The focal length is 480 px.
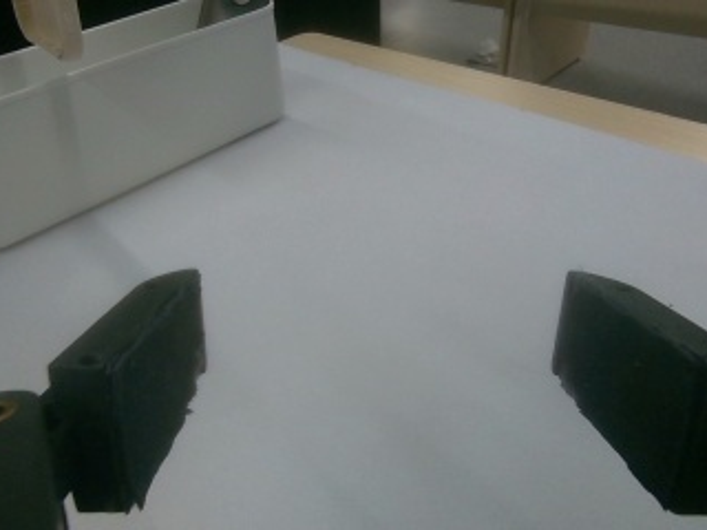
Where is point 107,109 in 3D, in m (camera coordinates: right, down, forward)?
(-0.168, -0.106, 0.320)

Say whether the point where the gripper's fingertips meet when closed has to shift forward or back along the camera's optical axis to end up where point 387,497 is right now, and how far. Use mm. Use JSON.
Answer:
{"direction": "forward", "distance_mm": 70}

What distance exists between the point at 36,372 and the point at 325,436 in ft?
0.519

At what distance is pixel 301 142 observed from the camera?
39.5 centimetres

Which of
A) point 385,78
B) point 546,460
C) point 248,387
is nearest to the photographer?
point 546,460

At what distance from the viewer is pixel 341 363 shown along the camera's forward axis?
0.758 feet

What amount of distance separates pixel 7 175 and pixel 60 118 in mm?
50

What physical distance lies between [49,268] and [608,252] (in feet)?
1.114

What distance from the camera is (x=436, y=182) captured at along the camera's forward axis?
0.337 meters

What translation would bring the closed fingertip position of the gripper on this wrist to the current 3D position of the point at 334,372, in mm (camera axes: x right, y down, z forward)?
(-14, 44, 115)

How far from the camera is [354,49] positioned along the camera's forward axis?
2.012 feet

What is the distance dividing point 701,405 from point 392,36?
274.5 cm

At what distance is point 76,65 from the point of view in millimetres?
378

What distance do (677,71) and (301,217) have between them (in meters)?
2.237

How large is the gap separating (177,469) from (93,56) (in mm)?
348

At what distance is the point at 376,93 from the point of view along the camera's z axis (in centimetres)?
45.1

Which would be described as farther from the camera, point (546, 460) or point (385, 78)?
point (385, 78)

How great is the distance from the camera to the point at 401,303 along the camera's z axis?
0.839ft

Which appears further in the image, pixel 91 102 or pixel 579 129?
pixel 579 129

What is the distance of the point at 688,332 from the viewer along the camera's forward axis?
74mm

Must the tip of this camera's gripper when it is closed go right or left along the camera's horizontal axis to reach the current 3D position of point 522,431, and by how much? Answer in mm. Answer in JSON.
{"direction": "right", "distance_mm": 64}

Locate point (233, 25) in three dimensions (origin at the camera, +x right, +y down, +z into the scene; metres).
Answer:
(-0.089, -0.178, 0.352)

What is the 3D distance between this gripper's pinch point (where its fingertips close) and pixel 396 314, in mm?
140

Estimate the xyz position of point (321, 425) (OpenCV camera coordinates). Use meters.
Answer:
(-0.014, 0.070, 0.208)

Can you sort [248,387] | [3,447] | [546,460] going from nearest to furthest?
[3,447], [546,460], [248,387]

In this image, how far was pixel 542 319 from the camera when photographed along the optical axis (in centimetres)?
23.9

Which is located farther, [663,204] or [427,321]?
[663,204]
